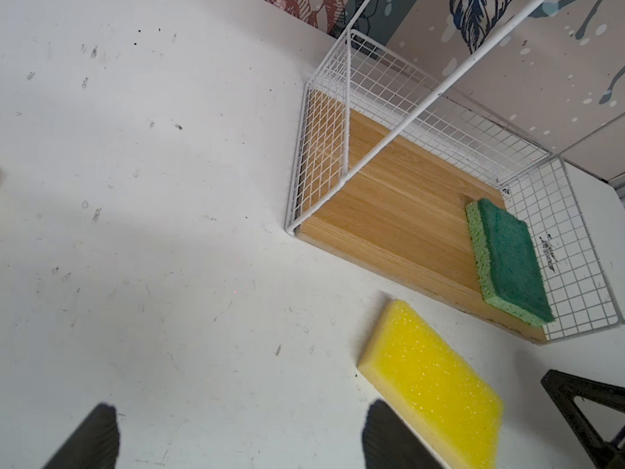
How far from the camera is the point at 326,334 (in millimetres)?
310

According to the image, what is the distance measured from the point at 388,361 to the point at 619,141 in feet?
2.316

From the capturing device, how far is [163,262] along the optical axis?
255 millimetres

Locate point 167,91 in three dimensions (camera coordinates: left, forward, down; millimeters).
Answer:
(134, 321, -124)

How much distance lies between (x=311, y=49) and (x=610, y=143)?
59.8 cm

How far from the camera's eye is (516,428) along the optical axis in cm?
38.5

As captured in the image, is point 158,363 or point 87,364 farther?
point 158,363

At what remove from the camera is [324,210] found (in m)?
0.344

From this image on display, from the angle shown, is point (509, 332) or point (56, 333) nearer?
point (56, 333)

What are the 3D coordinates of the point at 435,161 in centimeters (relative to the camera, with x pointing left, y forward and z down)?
(-14.4, 49.0, -8.5)

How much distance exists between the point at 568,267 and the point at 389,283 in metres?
0.331

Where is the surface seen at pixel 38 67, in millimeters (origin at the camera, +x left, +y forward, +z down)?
(220, 257, -125)

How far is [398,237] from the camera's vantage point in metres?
0.385

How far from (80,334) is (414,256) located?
295 millimetres

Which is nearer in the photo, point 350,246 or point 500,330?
point 350,246

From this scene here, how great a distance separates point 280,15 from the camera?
1.564 feet

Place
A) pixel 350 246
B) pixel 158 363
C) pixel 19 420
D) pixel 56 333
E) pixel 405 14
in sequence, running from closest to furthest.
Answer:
pixel 19 420 → pixel 56 333 → pixel 158 363 → pixel 350 246 → pixel 405 14

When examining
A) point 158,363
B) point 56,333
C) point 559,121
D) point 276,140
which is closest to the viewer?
point 56,333

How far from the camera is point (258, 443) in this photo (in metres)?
0.246

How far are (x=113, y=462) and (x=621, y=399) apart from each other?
365 mm

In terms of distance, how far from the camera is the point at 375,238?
14.41 inches

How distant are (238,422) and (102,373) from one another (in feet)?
0.294

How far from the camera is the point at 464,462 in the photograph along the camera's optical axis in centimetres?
31.1
